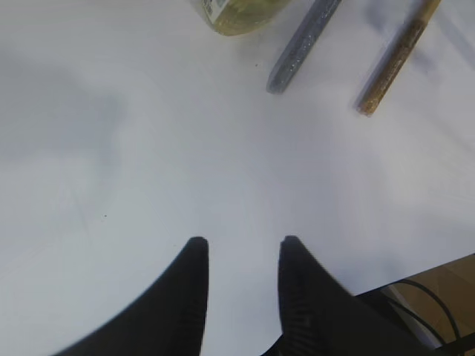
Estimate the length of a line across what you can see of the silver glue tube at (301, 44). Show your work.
Actual span ≈ 2.0 cm
Endpoints: (291, 38), (310, 49)
Span in pixels = √((310 - 291)² + (49 - 38)²) = 22 px
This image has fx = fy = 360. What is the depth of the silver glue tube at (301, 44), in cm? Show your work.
Distance from the camera = focal length · actual span / span in pixels = 360 · 2.0 / 22 = 32.7 cm
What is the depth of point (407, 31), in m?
0.340
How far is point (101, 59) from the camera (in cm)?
28.0
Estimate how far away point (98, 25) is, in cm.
27.8
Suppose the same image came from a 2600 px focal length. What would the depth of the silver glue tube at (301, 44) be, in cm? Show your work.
Distance from the camera = focal length · actual span / span in pixels = 2600 · 2.0 / 22 = 236.4 cm
